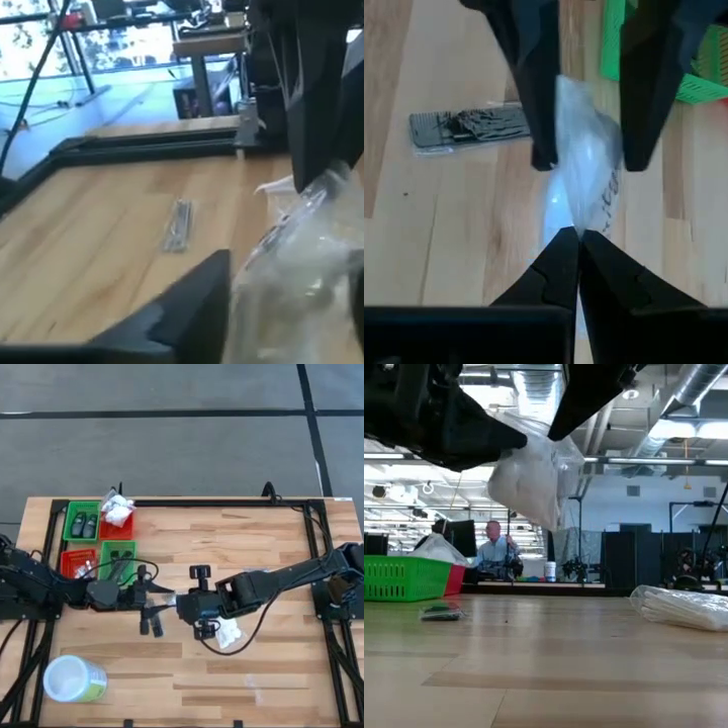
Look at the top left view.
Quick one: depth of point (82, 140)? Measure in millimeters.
733 millimeters
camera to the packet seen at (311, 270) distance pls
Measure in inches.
3.8 inches
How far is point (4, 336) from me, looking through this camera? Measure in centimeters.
35.8 centimeters
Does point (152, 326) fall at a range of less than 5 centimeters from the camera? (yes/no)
no
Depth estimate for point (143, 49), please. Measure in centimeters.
459.2 centimeters
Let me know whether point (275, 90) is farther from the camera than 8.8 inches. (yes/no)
yes
